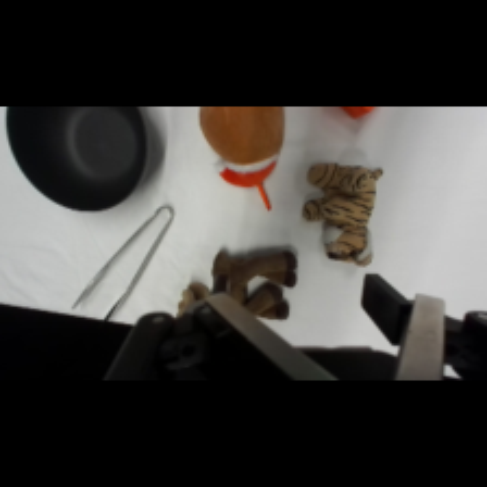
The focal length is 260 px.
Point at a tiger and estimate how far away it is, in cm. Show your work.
Position in the image: (342, 211)
Edges: (334, 256), (345, 166)
Span in the image = sqrt((345 - 334)^2 + (256 - 166)^2) = 91 px
Real span: about 11.9 cm
Distance = focal length * real span / span in the image = 260 * 11.9 / 91 = 34.0 cm
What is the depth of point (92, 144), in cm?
37.5
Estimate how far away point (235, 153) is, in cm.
30.7
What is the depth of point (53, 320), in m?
0.467
